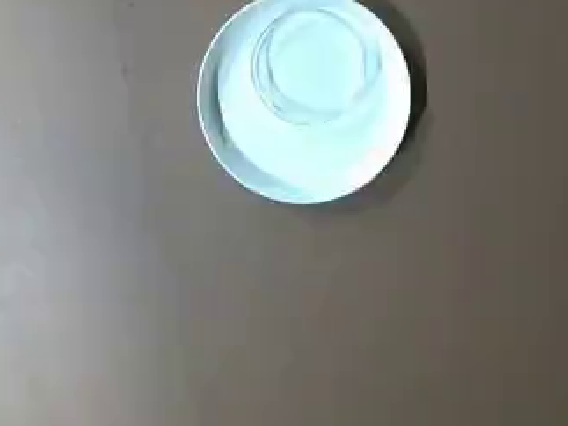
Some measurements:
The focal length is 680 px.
| spatial distance the point at <169, 23> to the point at <180, 398> (millimetres) | 363 |
| 3D distance between the point at <366, 384> and the point at <18, 268> (millimetres) | 358 |
| the point at <366, 384> depth from viewpoint (millimetres) | 670 |
| the point at <18, 268> depth from viewpoint (millimetres) | 657 |
| dist the point at <535, 222> to the point at <203, 294> (millimetres) | 316 |
